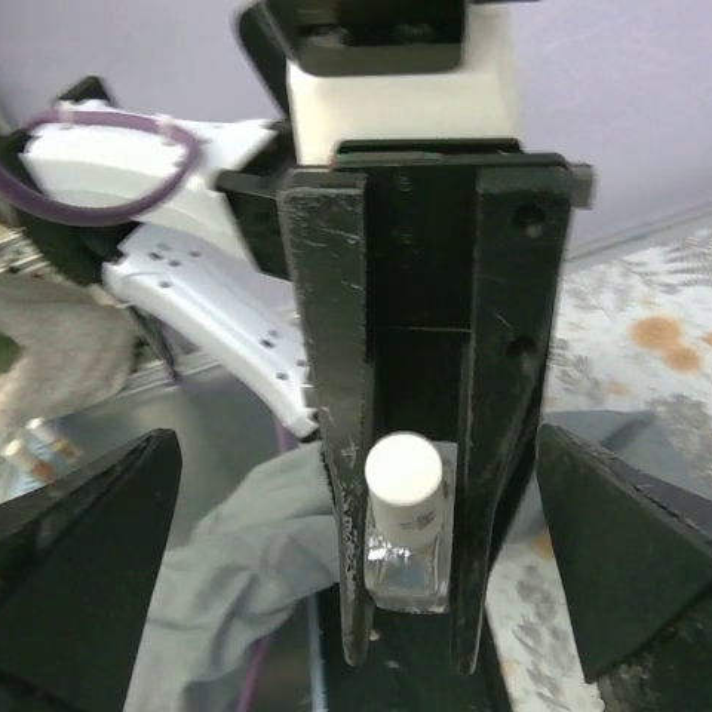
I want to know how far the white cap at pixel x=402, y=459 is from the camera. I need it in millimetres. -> 129 millimetres
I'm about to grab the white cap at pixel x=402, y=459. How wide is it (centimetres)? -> 1.4 centimetres
